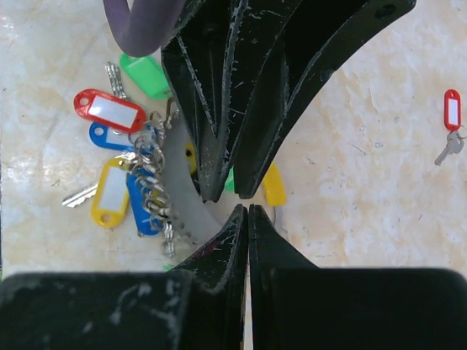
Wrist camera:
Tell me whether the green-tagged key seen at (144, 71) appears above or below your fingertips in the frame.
Above
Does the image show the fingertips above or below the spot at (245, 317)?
Above
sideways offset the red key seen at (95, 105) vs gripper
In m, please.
0.110 to the left
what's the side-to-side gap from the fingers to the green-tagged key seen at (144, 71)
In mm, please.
78 to the left
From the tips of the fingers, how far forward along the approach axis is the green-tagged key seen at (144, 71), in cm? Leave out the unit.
12.3
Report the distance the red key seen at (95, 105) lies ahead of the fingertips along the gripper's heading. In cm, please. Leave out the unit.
10.0
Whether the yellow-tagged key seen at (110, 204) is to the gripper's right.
No
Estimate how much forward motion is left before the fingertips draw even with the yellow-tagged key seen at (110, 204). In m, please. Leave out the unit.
0.046
